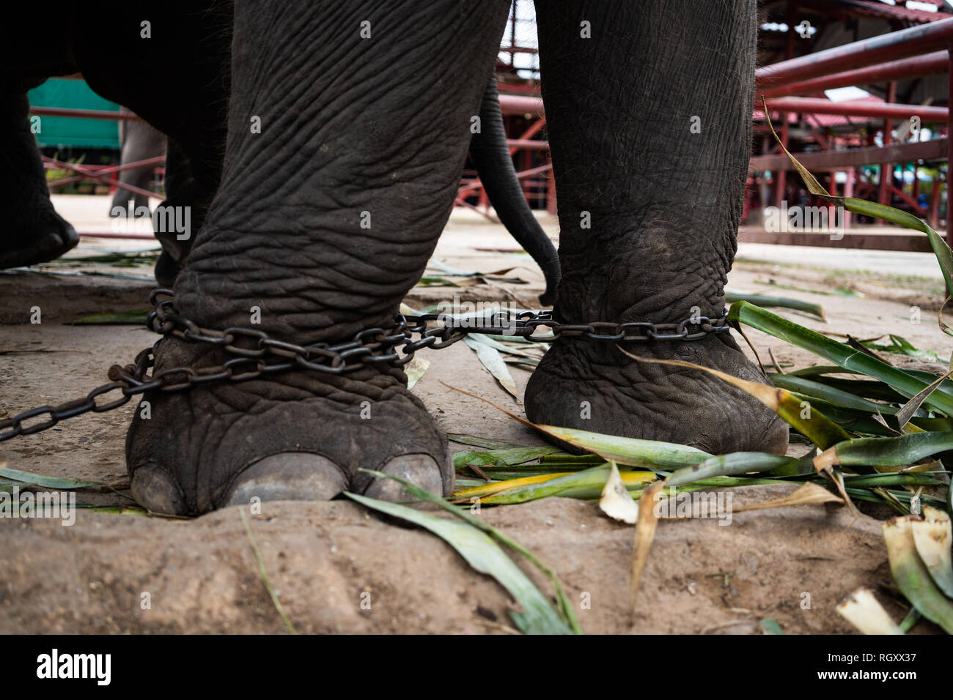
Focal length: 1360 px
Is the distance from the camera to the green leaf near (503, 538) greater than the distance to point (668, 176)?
Nope.
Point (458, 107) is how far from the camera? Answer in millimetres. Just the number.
1569
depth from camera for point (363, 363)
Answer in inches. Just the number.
62.0
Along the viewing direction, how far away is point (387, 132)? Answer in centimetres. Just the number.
152.5
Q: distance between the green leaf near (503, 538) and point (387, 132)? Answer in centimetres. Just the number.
47.8
